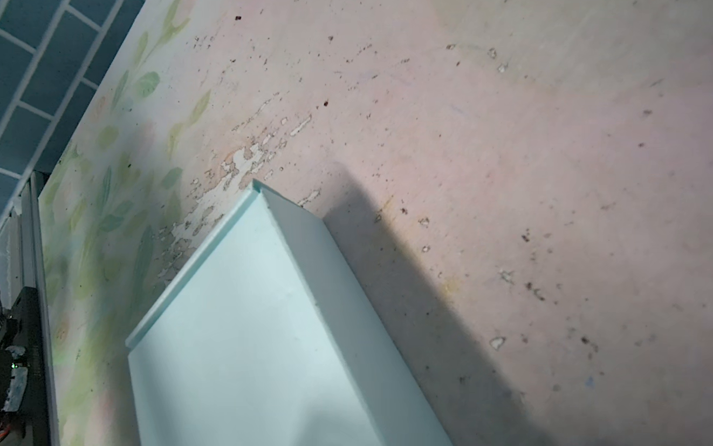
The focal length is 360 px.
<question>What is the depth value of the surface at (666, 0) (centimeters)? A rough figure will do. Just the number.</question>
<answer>13</answer>
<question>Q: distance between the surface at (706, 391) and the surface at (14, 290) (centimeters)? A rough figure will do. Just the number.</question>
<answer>59</answer>
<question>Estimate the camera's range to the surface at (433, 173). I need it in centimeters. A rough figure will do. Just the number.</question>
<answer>16</answer>
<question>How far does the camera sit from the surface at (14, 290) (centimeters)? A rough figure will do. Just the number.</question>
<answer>42</answer>
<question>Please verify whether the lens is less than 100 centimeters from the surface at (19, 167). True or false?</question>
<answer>true</answer>
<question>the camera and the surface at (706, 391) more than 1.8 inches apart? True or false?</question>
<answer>true</answer>
